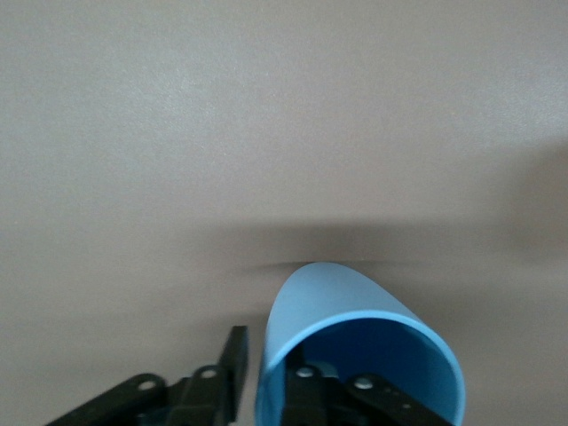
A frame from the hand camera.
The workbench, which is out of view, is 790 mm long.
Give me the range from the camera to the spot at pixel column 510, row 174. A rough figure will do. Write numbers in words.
Twenty-three centimetres.
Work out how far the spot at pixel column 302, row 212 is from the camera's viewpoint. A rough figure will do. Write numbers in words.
Twenty-three centimetres.
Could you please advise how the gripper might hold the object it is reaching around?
Gently, by its rim or wall
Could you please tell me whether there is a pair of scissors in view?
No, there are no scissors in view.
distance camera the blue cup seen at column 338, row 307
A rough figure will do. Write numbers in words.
Fourteen centimetres.
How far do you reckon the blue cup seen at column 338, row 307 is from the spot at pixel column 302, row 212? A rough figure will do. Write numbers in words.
Ten centimetres.
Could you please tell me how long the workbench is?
790 mm
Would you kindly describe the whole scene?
A light blue cup lies at the bottom of the view with its open end facing the camera, against a plain, pale greyish-beige surface. Two black gripper fingers reach in from the bottom edge, one inside the cup and the other to its left. Soft shadows fall across the surface.
